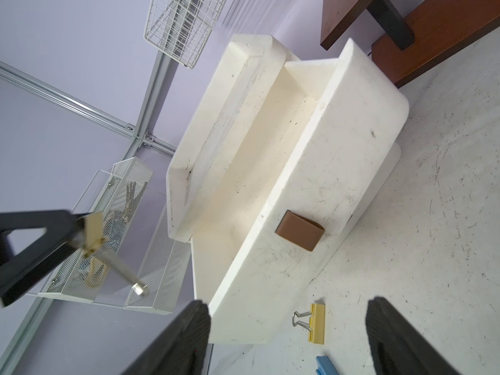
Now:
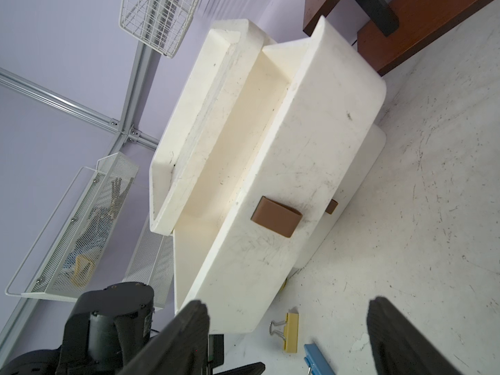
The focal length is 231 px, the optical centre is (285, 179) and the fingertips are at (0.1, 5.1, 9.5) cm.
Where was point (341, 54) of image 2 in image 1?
[368, 74]
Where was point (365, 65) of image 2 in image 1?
[390, 84]
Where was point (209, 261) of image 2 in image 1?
[233, 272]
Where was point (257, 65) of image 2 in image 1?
[279, 80]
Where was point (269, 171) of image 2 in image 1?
[294, 186]
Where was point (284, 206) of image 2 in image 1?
[307, 220]
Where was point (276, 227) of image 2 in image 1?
[299, 241]
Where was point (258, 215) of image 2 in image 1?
[282, 228]
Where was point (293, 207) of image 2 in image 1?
[315, 221]
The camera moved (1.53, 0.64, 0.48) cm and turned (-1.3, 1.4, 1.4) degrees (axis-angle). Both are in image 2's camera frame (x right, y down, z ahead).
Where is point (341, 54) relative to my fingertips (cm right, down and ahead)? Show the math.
In image 1: (368, 74)
Lens distortion: small
Corrected for the turn = (368, 74) rotated by (1.3, -1.4, -1.4) degrees = (360, 67)
Parallax in x = 360 - 341 = 19 px
Pixels from centre = 360 - 285 = 75 px
Depth = (focal length * move right - pixels from centre * move ahead) / parallax = (231 * 1.53 - 75 * 0.48) / 19 = (353.43 - 36) / 19 = 317.43 / 19 = 16.7 cm
Right of the camera ≈ 4.1 cm
Down from the camera ≈ -8.5 cm
Offset = (right, down, depth) - fingertips = (4.1, -8.5, 16.7) - (0.1, 5.1, 9.5) = (4.0, -13.6, 7.2) cm
Between the fingers? no
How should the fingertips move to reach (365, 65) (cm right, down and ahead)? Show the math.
In image 1: (390, 84)
Lens distortion: small
Corrected for the turn = (390, 84) rotated by (1.3, -1.4, -1.4) degrees = (382, 76)
Parallax in x = 382 - 365 = 17 px
Pixels from centre = 382 - 285 = 97 px
Depth = (focal length * move right - pixels from centre * move ahead) / parallax = (231 * 1.53 - 97 * 0.48) / 17 = (353.43 - 46.56) / 17 = 306.87 / 17 = 18.1 cm
Right of the camera ≈ 6.3 cm
Down from the camera ≈ -8.3 cm
Offset = (right, down, depth) - fingertips = (6.3, -8.3, 18.1) - (0.1, 5.1, 9.5) = (6.2, -13.4, 8.6) cm
Between the fingers? no
